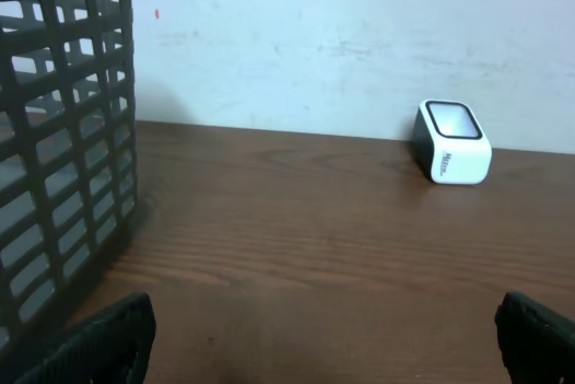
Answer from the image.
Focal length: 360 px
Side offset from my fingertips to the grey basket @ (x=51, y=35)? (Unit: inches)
It comes to 5.6 in left.

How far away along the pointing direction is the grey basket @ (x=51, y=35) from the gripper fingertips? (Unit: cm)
Roughly 13.1 cm ahead of the tips.

